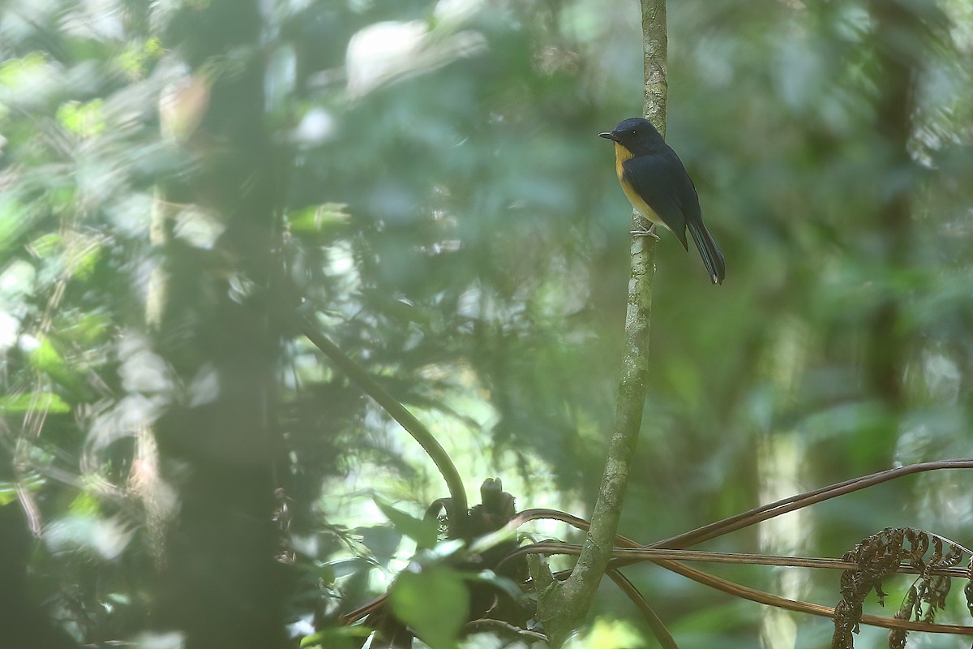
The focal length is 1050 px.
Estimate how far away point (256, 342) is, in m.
0.891
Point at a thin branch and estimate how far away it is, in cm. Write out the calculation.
Pixel: (726, 557)
Endpoints: (516, 550), (967, 573)
Size in pixels = sqrt((967 - 516)^2 + (573 - 550)^2) = 452 px
Real size: about 30.6 cm
Distance = focal length * real size / size in pixels = 1050 * 30.6 / 452 = 71.1 cm
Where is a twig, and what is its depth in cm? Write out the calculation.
Pixel: (400, 418)
Endpoints: (297, 315), (466, 521)
Size in pixels = sqrt((466 - 297)^2 + (521 - 315)^2) = 266 px
Real size: about 19.0 cm
Distance = focal length * real size / size in pixels = 1050 * 19.0 / 266 = 75.0 cm
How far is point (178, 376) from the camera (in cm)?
88.9
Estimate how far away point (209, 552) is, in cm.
80.1
